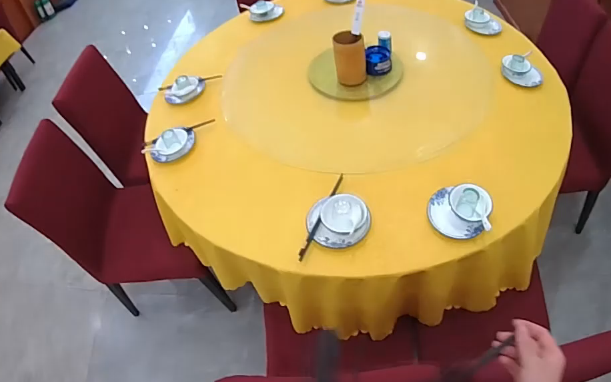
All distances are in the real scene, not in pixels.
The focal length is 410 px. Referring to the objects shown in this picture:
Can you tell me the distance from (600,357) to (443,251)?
478 mm

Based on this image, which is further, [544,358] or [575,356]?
[575,356]

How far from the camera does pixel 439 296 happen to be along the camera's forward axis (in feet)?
3.47

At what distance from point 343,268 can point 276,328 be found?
1.226 ft

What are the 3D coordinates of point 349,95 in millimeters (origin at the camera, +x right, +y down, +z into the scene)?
(145, -316, 1332)

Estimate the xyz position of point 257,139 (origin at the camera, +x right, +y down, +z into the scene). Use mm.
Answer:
(-151, -162, 1280)

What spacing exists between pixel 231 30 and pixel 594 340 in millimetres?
1790

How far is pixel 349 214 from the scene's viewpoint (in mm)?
1000

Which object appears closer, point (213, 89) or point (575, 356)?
point (575, 356)

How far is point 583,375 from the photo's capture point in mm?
530

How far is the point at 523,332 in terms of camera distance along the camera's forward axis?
46.3cm

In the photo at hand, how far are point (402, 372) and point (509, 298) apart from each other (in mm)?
744

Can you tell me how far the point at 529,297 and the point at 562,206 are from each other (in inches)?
35.51

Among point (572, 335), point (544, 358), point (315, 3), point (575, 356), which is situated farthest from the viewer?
point (315, 3)

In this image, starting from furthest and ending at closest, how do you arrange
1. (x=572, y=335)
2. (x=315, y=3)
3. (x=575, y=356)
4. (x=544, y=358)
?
(x=315, y=3) > (x=572, y=335) > (x=575, y=356) > (x=544, y=358)

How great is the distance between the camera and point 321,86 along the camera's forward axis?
1.36 metres

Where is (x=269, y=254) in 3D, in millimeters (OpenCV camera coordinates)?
(-89, 156, 1008)

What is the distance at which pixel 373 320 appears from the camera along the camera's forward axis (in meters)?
1.08

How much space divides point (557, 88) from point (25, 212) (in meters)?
1.90

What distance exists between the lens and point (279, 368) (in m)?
1.17

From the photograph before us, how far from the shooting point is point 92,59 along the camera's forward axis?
1.57 metres

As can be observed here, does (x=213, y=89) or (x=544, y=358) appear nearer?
(x=544, y=358)

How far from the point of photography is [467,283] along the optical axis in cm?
103.1
